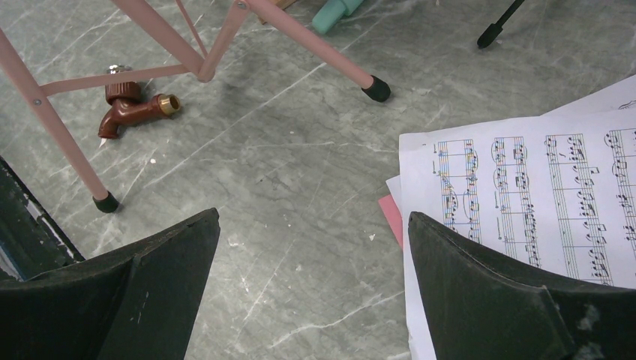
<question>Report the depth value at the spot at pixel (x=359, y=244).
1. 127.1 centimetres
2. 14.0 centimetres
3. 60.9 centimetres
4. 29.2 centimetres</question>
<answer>4</answer>
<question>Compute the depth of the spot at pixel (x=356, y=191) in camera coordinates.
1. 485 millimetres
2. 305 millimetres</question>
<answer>2</answer>
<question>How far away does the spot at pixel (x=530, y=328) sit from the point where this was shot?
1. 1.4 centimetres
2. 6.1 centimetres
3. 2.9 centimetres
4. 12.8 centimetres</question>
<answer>2</answer>
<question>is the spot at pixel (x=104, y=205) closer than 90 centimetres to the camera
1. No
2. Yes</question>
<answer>2</answer>
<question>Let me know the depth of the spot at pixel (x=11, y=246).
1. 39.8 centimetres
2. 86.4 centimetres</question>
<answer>1</answer>
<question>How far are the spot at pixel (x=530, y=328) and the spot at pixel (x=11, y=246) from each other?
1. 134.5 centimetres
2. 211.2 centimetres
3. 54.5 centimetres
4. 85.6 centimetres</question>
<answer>3</answer>
